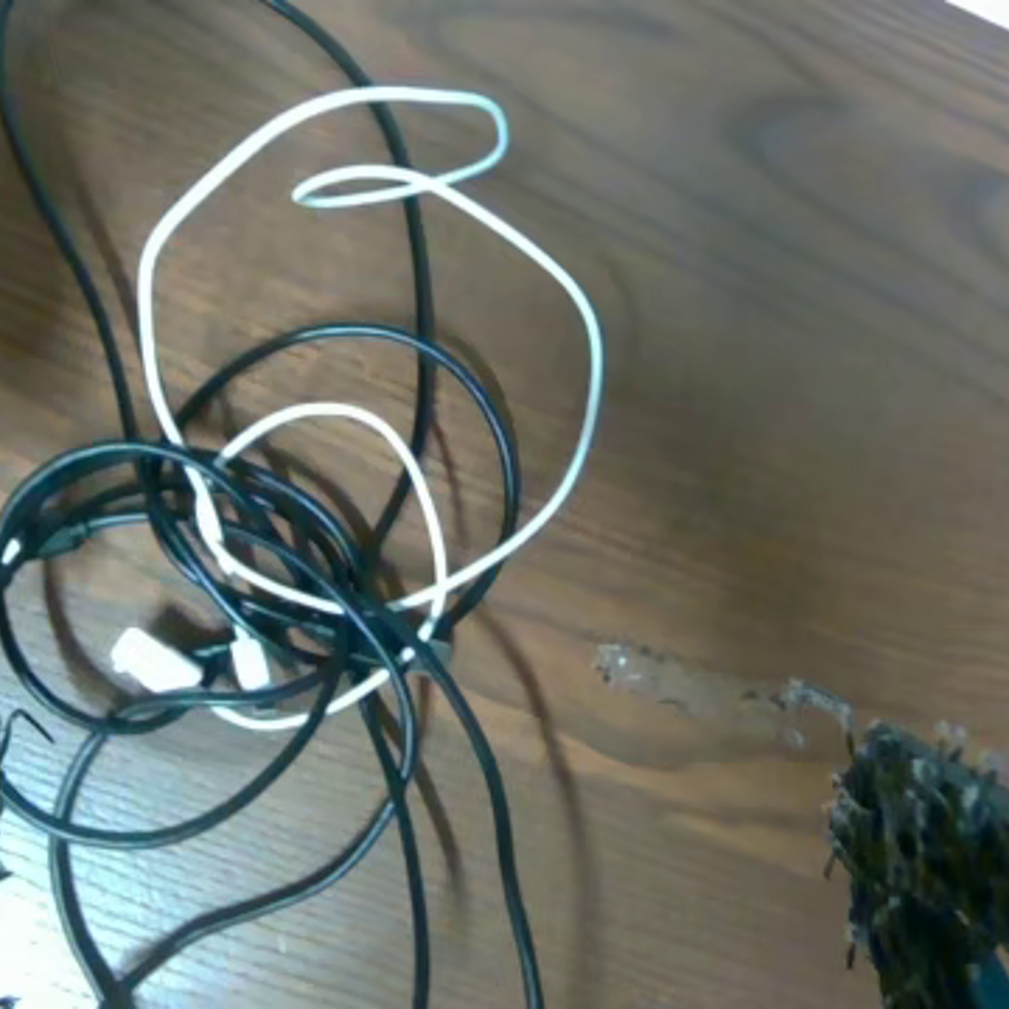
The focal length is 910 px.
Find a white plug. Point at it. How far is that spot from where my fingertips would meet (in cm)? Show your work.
Where the fingertips would meet: pixel (395, 834), depth ≈ 9.5 cm
White plug: pixel (141, 657), depth ≈ 29.7 cm
Ahead = object depth - fingertip depth = 29.7 - 9.5 = 20.2 cm
Right of the fingertips ≈ -8.3 cm
Down from the fingertips ≈ 1.6 cm
Straight-line distance = sqrt(ahead^2 + right^2 + down^2) = sqrt(20.2^2 + (-8.3)^2 + 1.6^2) = 21.9 cm
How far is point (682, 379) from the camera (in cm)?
34.0
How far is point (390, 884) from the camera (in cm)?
30.2
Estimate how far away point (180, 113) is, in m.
0.33
